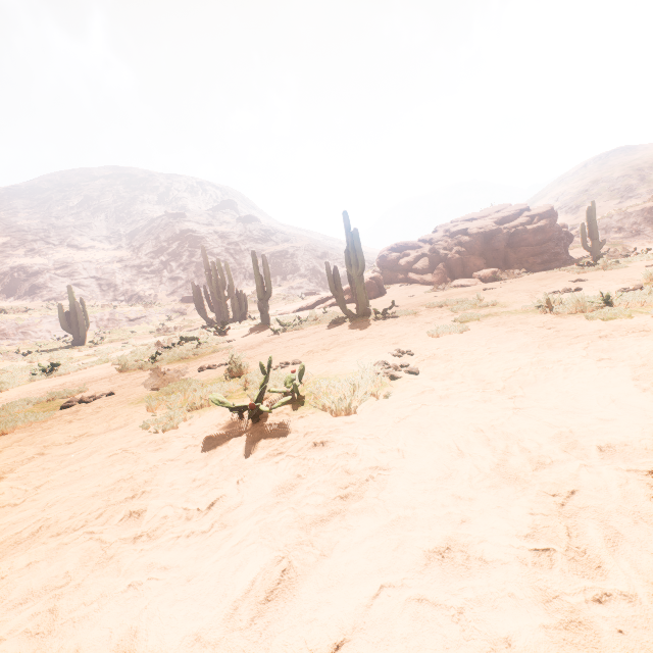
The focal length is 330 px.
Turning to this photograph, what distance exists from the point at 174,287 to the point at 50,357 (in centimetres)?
3714

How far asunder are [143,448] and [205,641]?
259 cm

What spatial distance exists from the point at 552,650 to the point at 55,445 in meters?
4.96

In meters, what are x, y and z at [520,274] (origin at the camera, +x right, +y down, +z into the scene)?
(9.54, -2.53, 16.03)

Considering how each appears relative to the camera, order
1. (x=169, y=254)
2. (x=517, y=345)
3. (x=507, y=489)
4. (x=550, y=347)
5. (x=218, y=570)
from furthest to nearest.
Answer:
(x=169, y=254)
(x=517, y=345)
(x=550, y=347)
(x=507, y=489)
(x=218, y=570)

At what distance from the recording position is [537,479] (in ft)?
6.22

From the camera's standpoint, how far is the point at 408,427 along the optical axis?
2.85m

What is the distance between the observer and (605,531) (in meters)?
1.49

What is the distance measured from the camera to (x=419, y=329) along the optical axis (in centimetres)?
754

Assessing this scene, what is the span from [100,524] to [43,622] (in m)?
0.74

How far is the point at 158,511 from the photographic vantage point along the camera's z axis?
223cm

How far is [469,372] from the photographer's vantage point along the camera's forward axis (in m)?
3.90

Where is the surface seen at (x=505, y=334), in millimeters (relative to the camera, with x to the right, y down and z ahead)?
(3001, 128, 5473)

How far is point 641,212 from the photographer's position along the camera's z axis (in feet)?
88.2

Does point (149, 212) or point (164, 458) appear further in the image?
point (149, 212)

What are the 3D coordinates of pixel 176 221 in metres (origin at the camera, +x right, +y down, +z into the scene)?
(-29.73, -20.66, 64.50)

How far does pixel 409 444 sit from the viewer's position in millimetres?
2518

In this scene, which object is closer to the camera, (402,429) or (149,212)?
(402,429)

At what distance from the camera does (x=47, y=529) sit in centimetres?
230

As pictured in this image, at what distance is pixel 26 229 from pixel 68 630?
87.1m

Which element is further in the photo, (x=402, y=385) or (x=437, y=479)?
(x=402, y=385)

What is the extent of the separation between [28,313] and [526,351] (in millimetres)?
36284

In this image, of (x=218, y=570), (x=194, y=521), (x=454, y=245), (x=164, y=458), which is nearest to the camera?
(x=218, y=570)
